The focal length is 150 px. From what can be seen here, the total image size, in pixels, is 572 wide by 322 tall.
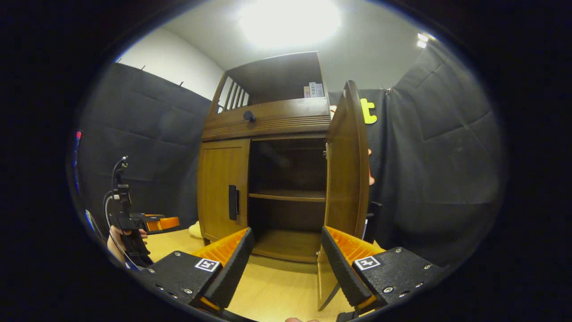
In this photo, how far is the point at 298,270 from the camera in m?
0.42

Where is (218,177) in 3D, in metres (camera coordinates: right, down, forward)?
(-0.260, 0.057, 0.501)

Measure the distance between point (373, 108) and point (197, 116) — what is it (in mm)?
1633

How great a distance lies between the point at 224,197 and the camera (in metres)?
0.48

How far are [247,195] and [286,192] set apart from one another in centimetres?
15.5

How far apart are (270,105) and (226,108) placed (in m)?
0.39

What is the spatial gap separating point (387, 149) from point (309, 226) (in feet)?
2.60

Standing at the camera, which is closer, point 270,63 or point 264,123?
point 264,123

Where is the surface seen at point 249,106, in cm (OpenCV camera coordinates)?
(-15.0, -26.0, 51.2)

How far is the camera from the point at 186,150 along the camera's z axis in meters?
1.10

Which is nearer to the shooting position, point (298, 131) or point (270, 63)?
point (298, 131)

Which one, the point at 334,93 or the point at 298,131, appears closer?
the point at 298,131

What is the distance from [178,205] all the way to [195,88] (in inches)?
54.78

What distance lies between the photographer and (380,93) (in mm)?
892

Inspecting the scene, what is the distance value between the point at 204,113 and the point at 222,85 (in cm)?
80.7

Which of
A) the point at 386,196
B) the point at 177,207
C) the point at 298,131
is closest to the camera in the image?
the point at 298,131

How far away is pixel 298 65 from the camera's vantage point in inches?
23.75

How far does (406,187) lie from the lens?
2.122 ft

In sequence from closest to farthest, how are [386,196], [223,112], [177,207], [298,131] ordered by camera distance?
[298,131], [223,112], [386,196], [177,207]

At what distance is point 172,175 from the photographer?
964 mm

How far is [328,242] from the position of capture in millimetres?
115

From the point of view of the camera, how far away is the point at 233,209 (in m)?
0.43

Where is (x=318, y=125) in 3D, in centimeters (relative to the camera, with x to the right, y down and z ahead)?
(9.9, -13.5, 42.0)
